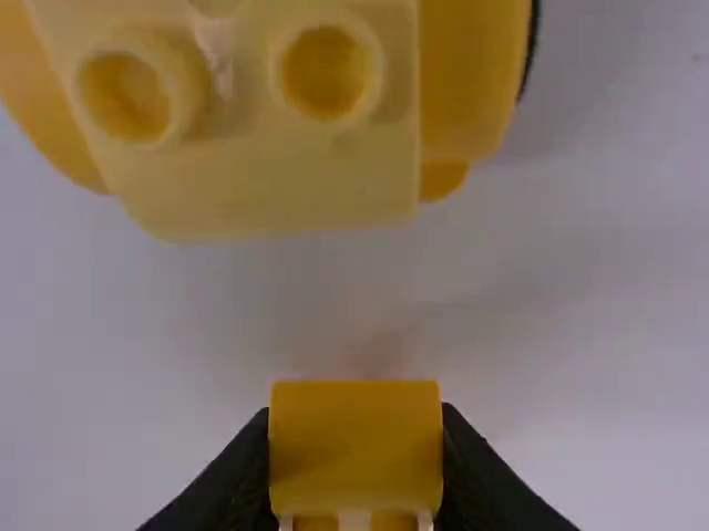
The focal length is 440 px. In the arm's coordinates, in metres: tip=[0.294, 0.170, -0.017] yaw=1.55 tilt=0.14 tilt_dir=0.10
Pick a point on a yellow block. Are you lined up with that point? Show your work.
Yellow block: pixel (356, 426)
Spot straight below the gripper: (359, 429)
Gap right in the picture ≈ -0.001 m
Gap up in the picture ≈ 0.015 m
Picture right, in the arm's axes = (cos(yaw), sin(yaw)) = (cos(1.55), sin(1.55)) = (0.021, 1.000)
Picture up, in the arm's axes = (-sin(yaw), cos(yaw)) = (-1.000, 0.021)
Move = gap right × picture right + gap up × picture up = -0.001 × (0.021, 1.000) + 0.015 × (-1.000, 0.021) = (-0.015, -0.001) m
Goal = tip + move = (0.294, 0.170) + (-0.015, -0.001) = (0.279, 0.169) m
Length of the move = √((-0.015)² + (-0.001)²) = 0.015 m
Lined up (within 0.02 m)? 0.015 < 0.02, so yes
